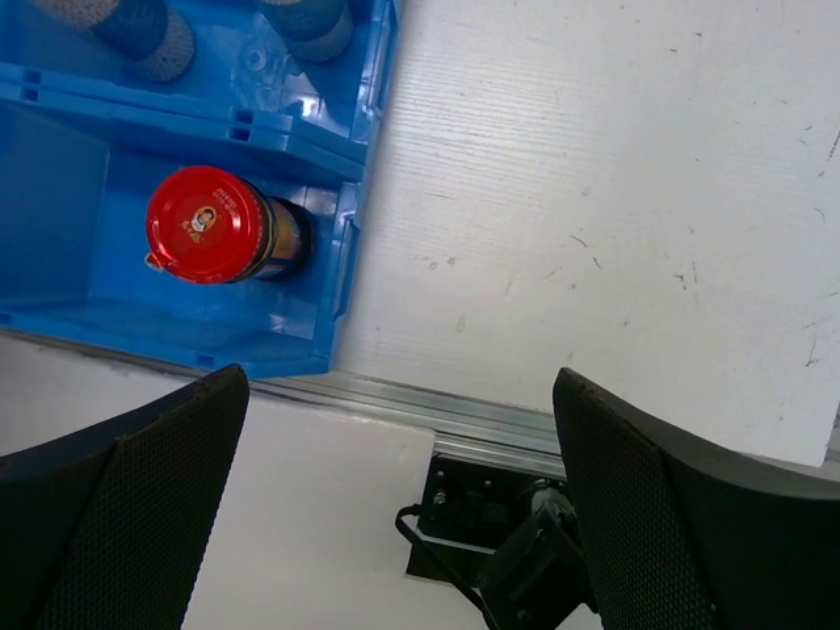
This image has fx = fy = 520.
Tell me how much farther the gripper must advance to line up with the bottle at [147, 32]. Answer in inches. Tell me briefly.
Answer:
11.8 inches.
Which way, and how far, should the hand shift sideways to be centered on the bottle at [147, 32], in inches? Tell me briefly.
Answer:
Approximately 7.4 inches left.
